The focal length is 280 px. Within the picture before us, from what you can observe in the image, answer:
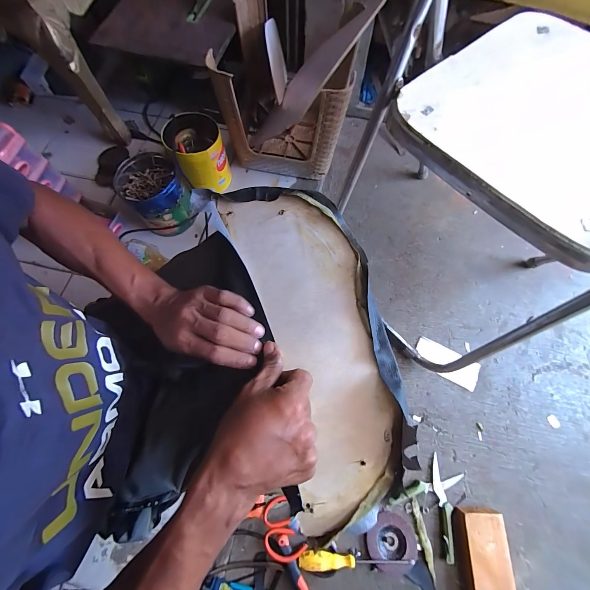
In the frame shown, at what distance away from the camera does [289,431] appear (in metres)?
0.232

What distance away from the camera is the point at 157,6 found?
2.261ft

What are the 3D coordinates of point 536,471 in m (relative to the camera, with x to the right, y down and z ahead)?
(0.525, 0.383, 0.601)

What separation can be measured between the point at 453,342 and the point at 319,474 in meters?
0.554

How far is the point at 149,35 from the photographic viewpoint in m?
0.670

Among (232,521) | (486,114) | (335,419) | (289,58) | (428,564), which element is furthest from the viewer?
(289,58)

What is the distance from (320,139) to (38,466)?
75.7 centimetres

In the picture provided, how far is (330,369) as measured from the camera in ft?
1.002

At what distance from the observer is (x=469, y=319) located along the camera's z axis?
720mm

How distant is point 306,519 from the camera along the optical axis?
0.978 feet

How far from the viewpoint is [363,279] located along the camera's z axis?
319mm

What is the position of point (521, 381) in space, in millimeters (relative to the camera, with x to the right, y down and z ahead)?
(545, 209, 666)

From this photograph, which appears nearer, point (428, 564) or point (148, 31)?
point (428, 564)

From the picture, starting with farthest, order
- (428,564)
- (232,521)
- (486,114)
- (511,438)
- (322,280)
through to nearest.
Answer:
(511,438)
(428,564)
(486,114)
(322,280)
(232,521)

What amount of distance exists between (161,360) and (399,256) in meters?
0.649

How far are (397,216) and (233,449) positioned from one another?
2.551 ft

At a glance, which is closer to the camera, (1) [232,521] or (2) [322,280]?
(1) [232,521]

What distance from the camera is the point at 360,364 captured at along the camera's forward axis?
11.90 inches

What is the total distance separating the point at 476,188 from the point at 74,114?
1161mm

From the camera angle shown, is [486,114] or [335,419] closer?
[335,419]

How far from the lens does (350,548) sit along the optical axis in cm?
55.6

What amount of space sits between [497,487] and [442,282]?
476 millimetres

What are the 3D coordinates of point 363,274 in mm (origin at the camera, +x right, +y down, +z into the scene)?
(79, -24, 319)
